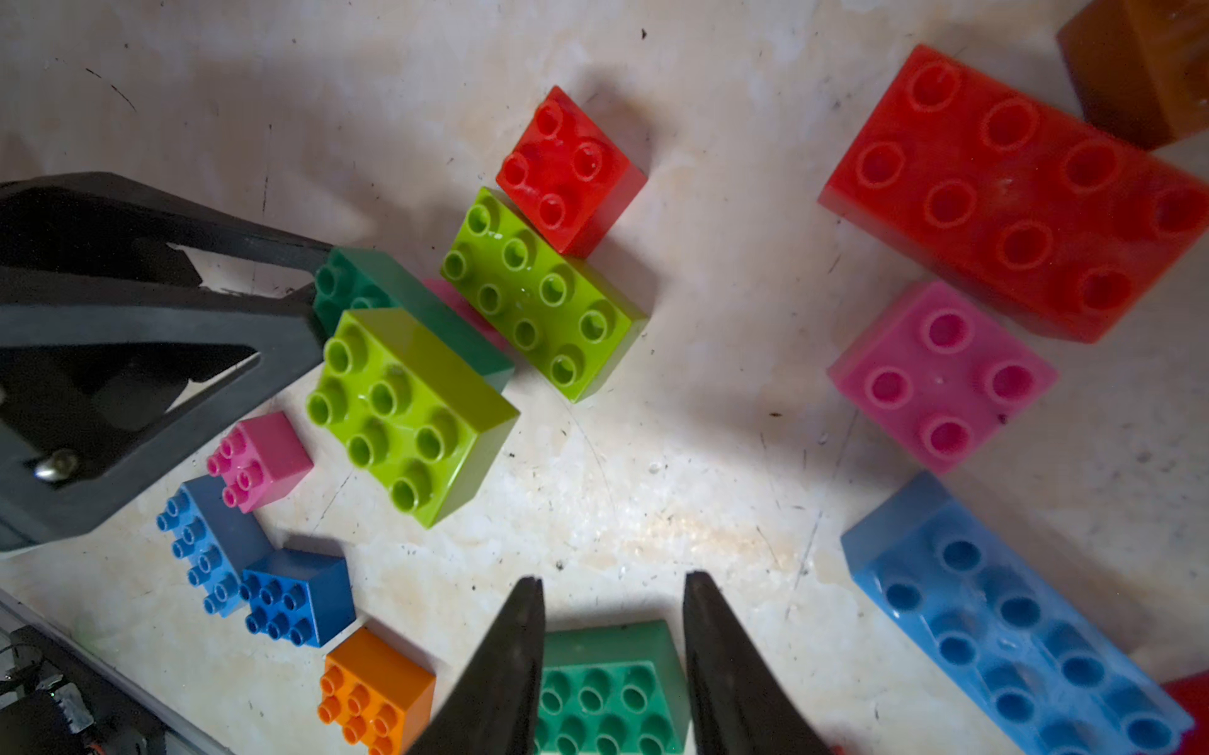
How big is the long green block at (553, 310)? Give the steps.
Physical span ≈ 6.5 cm
Endpoints: (460, 230), (616, 364)
Apparent span = sqrt((616 - 460)^2 + (364 - 230)^2) = 206 px
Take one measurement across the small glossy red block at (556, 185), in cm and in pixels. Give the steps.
Physical span ≈ 3.2 cm
Endpoints: (524, 216), (607, 136)
Apparent span = sqrt((607 - 524)^2 + (216 - 136)^2) = 115 px
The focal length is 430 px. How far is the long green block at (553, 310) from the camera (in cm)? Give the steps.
Depth = focal length * physical span / apparent span = 430 * 6.5 / 206 = 13.6 cm
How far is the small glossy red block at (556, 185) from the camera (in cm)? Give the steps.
Depth = focal length * physical span / apparent span = 430 * 3.2 / 115 = 12.0 cm
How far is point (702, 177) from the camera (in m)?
0.13
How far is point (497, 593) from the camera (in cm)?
18.0
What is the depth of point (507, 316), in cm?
13.5
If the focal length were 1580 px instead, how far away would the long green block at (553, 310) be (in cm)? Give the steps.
Depth = focal length * physical span / apparent span = 1580 * 6.5 / 206 = 49.9 cm
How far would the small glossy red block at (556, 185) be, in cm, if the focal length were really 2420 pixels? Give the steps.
Depth = focal length * physical span / apparent span = 2420 * 3.2 / 115 = 67.3 cm
